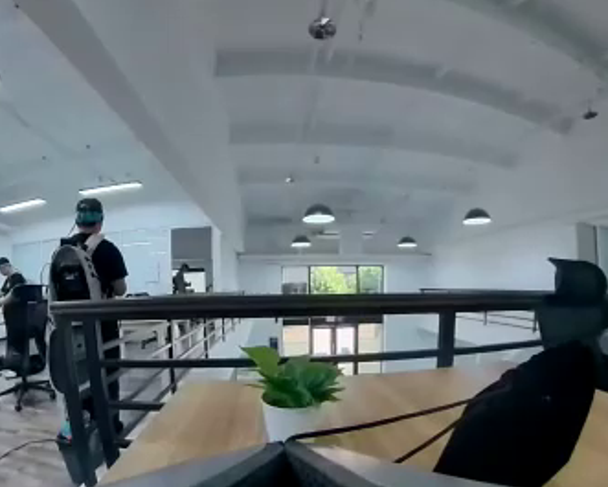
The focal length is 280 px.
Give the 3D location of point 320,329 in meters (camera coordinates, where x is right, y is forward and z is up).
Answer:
(0.471, 7.209, -2.302)

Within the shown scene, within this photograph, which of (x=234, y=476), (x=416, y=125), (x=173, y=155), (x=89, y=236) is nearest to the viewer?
(x=234, y=476)

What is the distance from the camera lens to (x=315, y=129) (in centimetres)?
437.9

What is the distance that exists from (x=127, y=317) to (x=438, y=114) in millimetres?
4602

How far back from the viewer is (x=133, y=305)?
0.86m

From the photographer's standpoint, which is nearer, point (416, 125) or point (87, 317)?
point (87, 317)

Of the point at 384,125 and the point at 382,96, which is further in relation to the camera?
the point at 384,125

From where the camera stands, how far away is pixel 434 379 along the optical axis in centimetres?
75.2

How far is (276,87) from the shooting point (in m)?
3.55

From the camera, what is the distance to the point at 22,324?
5.540ft

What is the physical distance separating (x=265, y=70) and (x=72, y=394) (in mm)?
3684

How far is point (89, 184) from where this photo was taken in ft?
13.81

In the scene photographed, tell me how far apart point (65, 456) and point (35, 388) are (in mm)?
1799

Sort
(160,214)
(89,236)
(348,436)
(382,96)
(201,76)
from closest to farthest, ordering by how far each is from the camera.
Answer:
(348,436) < (89,236) < (201,76) < (382,96) < (160,214)

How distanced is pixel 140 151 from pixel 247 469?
4.99 metres

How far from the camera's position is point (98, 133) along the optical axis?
139.58 inches

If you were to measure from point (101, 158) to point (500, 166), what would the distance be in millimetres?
7065

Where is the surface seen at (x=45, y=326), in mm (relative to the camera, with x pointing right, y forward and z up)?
(-2518, 1959, -669)

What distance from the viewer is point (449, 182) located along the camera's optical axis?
18.118ft

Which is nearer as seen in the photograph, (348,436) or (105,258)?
(348,436)

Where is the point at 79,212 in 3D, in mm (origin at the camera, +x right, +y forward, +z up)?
(-1410, 1488, 270)

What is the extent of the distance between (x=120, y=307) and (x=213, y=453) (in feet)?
2.34

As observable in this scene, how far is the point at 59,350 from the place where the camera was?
79.8cm
